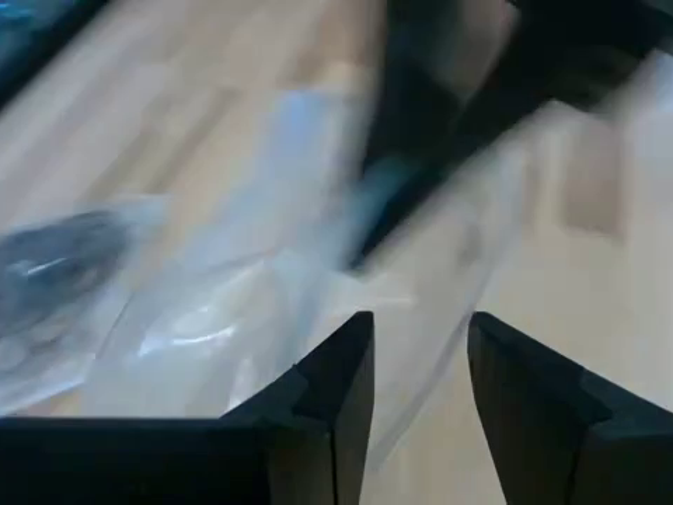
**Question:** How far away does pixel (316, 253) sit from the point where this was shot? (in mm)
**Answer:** 318

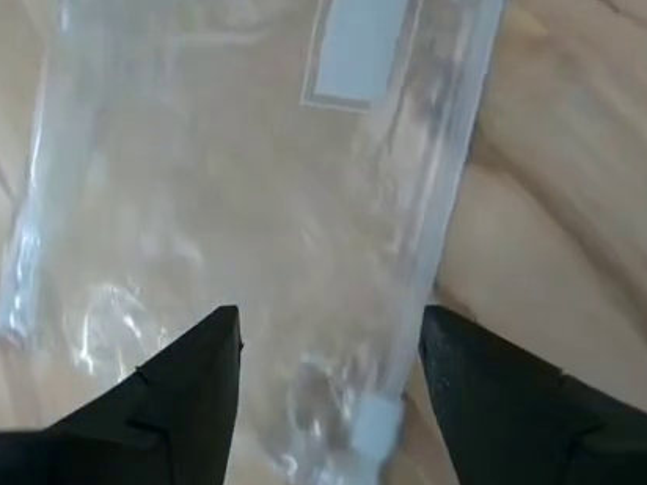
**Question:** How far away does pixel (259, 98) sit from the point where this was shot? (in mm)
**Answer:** 156

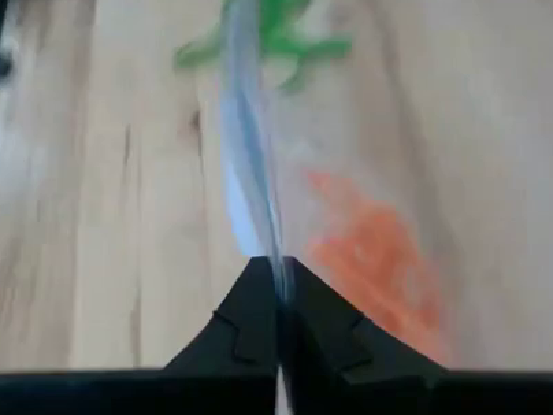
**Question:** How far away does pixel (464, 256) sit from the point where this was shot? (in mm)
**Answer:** 223

